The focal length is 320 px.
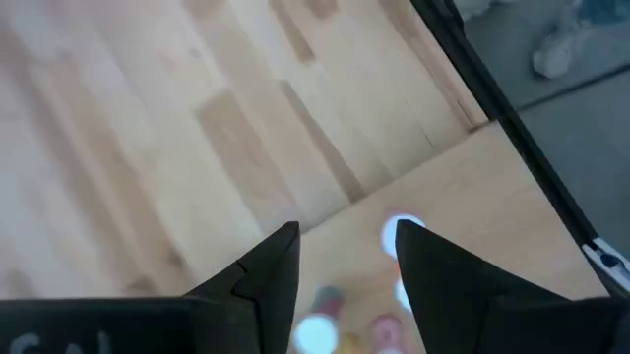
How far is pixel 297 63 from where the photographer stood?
0.996 feet

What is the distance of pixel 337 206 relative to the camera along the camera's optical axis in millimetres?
299

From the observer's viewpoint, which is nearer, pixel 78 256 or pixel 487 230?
pixel 487 230

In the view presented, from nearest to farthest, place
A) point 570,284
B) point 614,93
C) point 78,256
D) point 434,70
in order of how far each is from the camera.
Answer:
point 570,284
point 434,70
point 78,256
point 614,93

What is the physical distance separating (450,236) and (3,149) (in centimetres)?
47.8

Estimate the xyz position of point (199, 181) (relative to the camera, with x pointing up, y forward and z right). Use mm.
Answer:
(-1, 321, -120)

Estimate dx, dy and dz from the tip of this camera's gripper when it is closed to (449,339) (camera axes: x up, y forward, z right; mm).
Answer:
(-17, -38, 20)

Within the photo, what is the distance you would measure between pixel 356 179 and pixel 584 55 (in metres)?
1.131

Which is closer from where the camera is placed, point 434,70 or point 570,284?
point 570,284

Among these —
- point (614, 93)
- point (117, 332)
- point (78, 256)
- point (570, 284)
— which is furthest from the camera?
point (614, 93)

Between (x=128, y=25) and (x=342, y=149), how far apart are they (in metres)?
0.262

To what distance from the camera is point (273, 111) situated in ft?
1.011

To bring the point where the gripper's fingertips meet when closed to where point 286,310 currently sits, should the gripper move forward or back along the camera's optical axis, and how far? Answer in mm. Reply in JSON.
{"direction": "back", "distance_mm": 27}

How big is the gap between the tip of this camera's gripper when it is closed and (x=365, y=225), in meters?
0.145

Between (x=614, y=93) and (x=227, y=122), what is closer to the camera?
(x=227, y=122)

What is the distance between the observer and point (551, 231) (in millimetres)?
229

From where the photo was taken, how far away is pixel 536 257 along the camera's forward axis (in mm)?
231

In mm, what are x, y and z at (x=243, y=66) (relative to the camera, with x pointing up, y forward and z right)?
(112, 312, -73)

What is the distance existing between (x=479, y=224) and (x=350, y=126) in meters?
0.136

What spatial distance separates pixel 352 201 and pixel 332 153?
0.048 meters

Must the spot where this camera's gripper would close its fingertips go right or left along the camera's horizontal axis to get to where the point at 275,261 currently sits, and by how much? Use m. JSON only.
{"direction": "left", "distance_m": 0.020}

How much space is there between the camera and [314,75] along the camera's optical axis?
11.86 inches

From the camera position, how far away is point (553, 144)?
1.010m

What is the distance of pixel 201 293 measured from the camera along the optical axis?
0.061 m

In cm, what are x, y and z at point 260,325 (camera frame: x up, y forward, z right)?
(-2.8, 6.1, -1.1)

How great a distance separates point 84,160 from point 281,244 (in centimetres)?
35.6

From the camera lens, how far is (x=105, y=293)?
0.339 m
